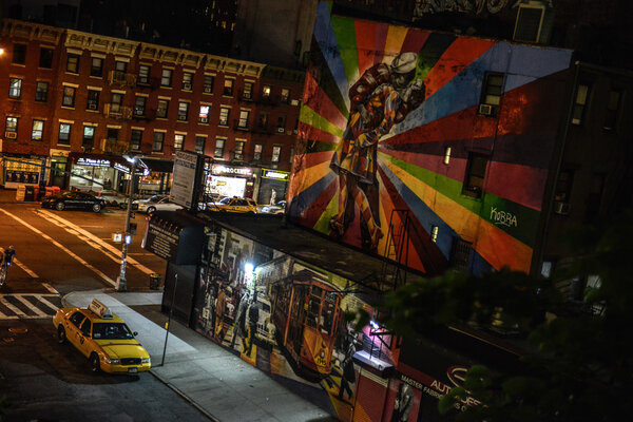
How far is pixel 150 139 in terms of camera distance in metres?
60.2

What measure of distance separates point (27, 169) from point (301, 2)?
100 feet

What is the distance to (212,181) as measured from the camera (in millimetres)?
62875

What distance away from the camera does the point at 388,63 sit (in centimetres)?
2477

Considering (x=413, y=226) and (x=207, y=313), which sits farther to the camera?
(x=207, y=313)

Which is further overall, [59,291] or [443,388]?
[59,291]

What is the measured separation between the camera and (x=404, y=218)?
23.9m

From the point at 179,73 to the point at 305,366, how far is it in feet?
143

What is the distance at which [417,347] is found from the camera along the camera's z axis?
19.5 m

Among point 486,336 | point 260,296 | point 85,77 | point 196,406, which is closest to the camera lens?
point 486,336

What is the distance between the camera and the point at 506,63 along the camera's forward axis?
2111cm

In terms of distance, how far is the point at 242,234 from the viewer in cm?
2642

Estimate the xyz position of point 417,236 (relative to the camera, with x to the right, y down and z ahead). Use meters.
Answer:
(3.69, 0.95, 23.58)

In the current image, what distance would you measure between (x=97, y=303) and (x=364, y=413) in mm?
11212

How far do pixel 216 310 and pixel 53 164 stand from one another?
34399 mm

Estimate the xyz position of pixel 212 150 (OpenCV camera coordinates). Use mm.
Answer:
(-10256, -5987, 63500)

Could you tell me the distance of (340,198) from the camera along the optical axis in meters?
27.0

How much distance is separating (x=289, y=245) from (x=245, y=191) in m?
40.7

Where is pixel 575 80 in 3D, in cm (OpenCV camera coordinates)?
(792, -398, 1967)

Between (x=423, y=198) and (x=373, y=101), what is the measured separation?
4.67 m

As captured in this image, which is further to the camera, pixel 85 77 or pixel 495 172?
pixel 85 77

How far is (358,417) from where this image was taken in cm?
2102

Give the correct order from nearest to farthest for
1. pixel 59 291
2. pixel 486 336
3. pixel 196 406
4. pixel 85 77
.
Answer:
1. pixel 486 336
2. pixel 196 406
3. pixel 59 291
4. pixel 85 77
